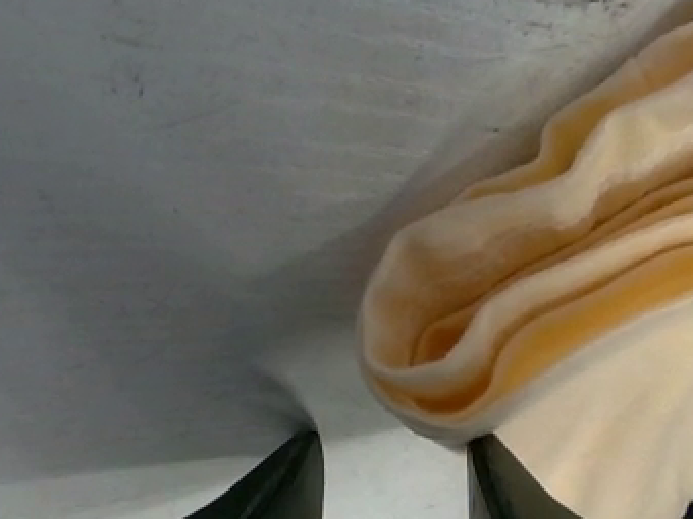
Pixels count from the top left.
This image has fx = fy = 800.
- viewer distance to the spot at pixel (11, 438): 11.7 centimetres
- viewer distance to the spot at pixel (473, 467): 12.4 centimetres
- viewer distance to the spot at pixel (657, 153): 10.8 centimetres
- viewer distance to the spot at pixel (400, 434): 16.3 centimetres
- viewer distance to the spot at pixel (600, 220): 11.7 centimetres
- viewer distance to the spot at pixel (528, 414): 14.1 centimetres
